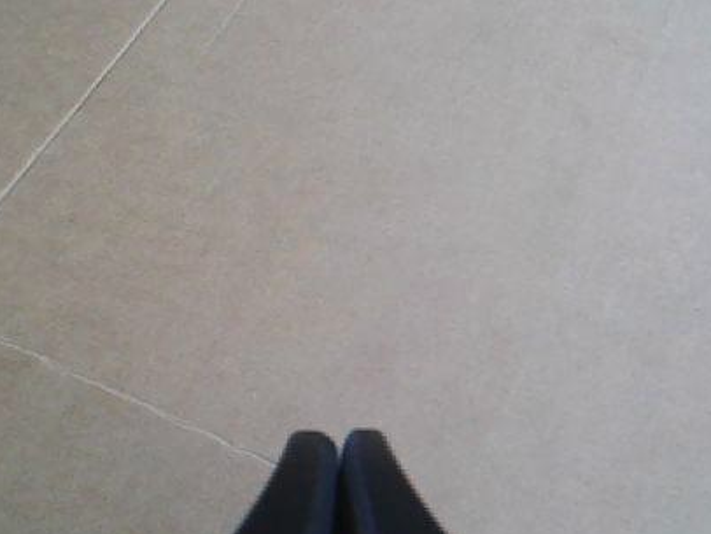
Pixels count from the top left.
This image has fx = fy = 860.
[INFO] the surface at (403, 83) z distance from camera: 324 mm
[INFO] the surface at (286, 340) range from camera: 269 mm
[INFO] depth to the surface at (184, 307): 274 mm
[INFO] nearest to cam (the surface at (515, 35)|the surface at (573, 303)): The surface at (573, 303)
[INFO] the surface at (219, 281) range from camera: 279 mm
